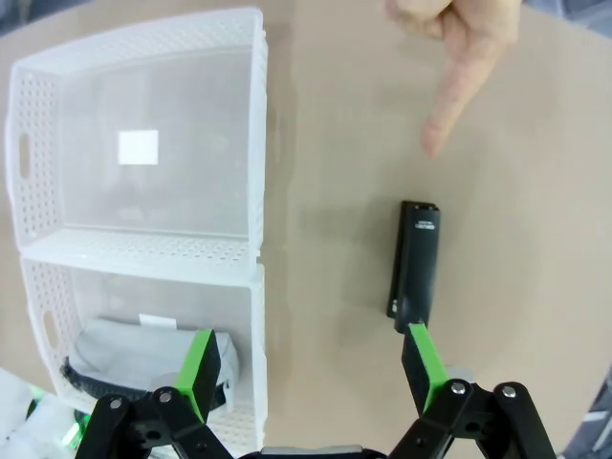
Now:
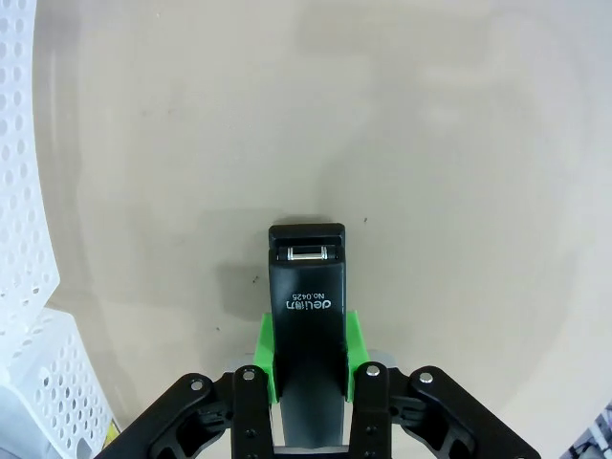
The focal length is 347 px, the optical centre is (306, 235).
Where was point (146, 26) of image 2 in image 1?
[337, 106]
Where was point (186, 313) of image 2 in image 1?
[344, 256]
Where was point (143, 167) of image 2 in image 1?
[332, 174]
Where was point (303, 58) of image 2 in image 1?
[408, 127]
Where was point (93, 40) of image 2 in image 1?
[306, 108]
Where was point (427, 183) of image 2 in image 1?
[464, 181]
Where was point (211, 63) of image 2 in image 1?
[369, 127]
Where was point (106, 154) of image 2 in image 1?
[311, 166]
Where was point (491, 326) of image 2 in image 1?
[508, 264]
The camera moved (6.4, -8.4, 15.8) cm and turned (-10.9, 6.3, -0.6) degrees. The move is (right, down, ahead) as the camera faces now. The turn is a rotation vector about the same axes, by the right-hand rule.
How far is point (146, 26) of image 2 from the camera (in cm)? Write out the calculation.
Same point in image 1: (337, 106)
Lens distortion: too large to triangulate
Estimated depth ≈ 11.4 cm
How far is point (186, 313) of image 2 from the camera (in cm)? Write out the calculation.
Same point in image 1: (344, 256)
Lens distortion: too large to triangulate
Estimated depth ≈ 17.5 cm
